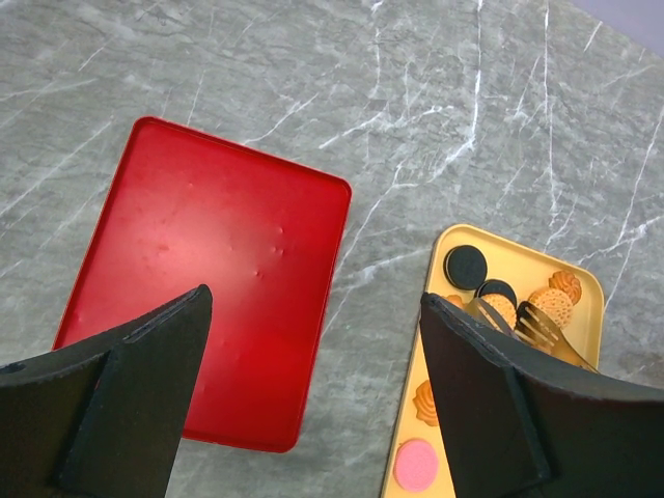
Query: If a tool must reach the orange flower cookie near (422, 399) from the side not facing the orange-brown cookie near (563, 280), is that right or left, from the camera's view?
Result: left
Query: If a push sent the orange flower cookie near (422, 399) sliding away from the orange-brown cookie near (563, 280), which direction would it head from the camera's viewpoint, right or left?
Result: left
